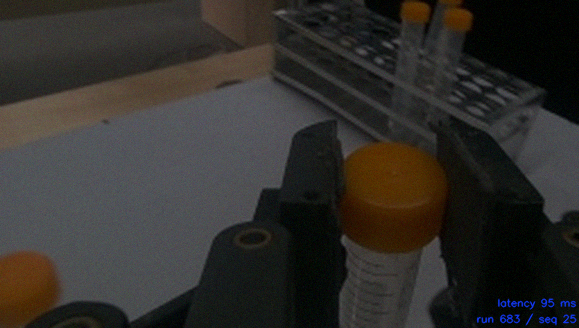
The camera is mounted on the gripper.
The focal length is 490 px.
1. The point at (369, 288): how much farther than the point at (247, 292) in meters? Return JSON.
{"answer_m": 0.046}
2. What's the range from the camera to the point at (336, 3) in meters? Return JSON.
{"answer_m": 0.519}
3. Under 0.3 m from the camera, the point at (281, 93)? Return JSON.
{"answer": false}
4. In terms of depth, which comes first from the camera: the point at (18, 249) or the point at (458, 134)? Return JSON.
{"answer": "point at (458, 134)"}
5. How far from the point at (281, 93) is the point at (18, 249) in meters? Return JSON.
{"answer_m": 0.272}
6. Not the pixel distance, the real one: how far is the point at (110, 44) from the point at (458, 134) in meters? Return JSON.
{"answer_m": 2.197}
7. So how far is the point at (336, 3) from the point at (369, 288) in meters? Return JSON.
{"answer_m": 0.457}
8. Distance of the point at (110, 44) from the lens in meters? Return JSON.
{"answer_m": 2.098}
